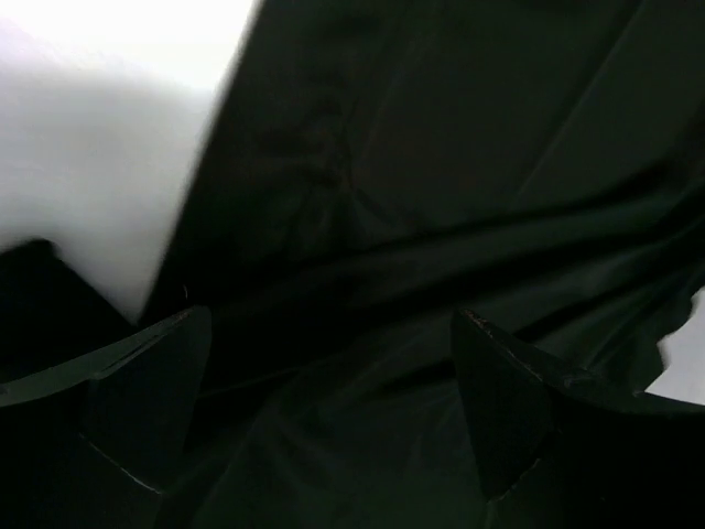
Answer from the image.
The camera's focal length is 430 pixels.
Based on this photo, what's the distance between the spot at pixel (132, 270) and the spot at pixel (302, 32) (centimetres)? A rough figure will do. Straight line: 10 centimetres.
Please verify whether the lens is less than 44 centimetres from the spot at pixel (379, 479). yep
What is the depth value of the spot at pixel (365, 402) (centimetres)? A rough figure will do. 24 centimetres.
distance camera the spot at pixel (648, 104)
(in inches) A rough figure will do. Looks like 10 inches.
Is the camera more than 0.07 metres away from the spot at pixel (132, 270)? yep
